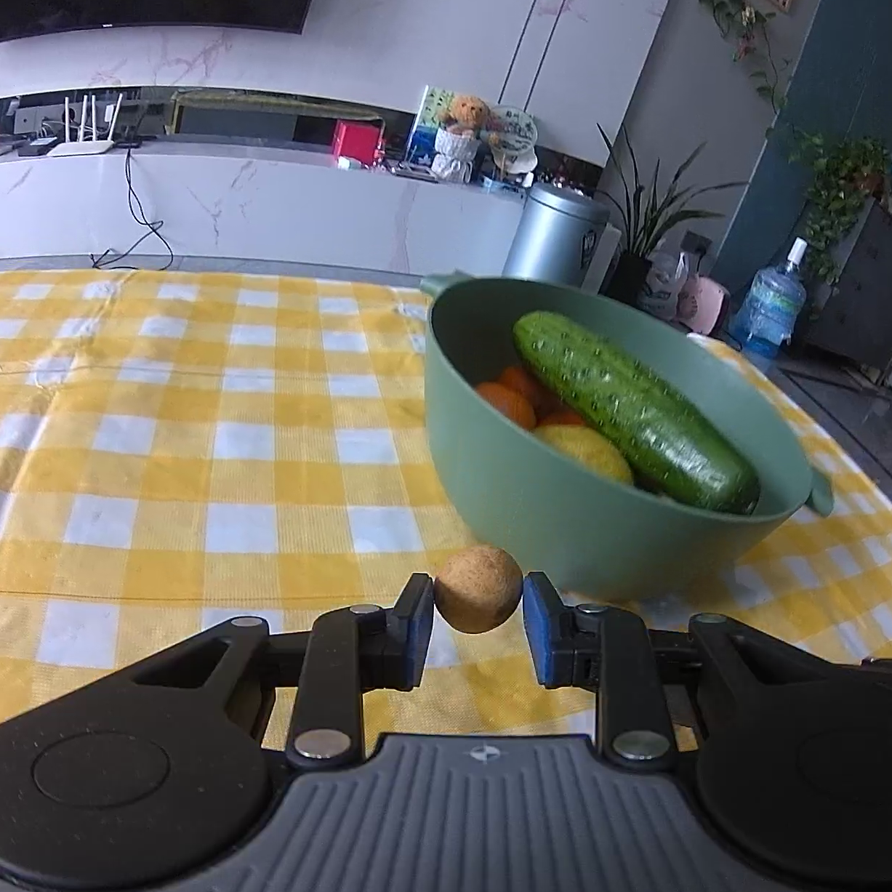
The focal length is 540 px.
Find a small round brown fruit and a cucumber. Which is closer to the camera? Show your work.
Small round brown fruit: at (479, 580), depth ≈ 14.6 cm
Cucumber: at (661, 432), depth ≈ 21.0 cm
Compare the depths: 14.6 < 21.0
Closer to the camera: small round brown fruit
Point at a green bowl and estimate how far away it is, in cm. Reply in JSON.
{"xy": [604, 537], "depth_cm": 18.3}
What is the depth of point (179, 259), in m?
1.310
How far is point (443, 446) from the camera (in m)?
0.218
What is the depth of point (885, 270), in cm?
228.0
